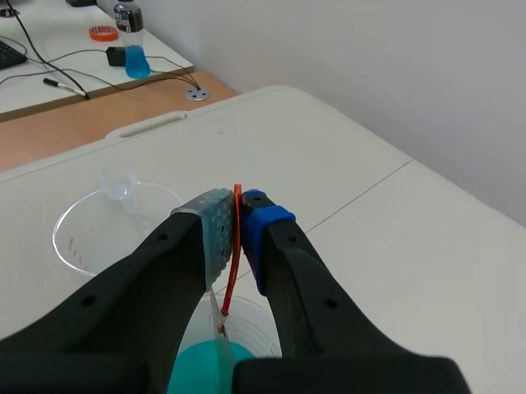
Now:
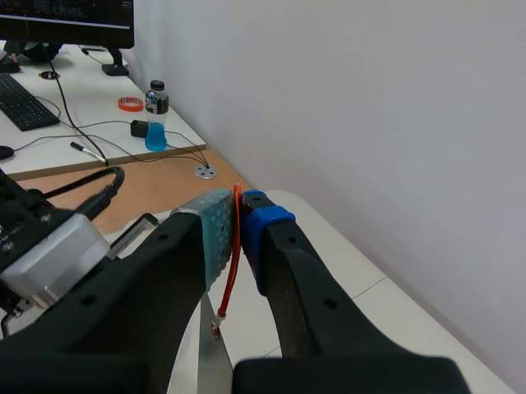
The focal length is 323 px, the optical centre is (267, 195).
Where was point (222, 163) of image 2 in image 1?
[214, 83]
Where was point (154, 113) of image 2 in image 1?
[127, 32]
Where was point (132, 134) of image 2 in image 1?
[110, 64]
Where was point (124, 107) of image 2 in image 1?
[97, 37]
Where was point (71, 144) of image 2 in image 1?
[44, 80]
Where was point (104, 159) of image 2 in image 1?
[84, 92]
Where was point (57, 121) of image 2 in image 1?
[25, 59]
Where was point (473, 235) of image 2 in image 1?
[514, 97]
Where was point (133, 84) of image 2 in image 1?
[103, 13]
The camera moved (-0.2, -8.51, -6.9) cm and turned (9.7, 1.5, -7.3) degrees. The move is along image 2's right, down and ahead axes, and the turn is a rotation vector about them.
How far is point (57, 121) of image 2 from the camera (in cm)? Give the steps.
Same point in image 1: (25, 59)
Lens distortion: too large to triangulate
Depth by eye ~ 103.9 cm
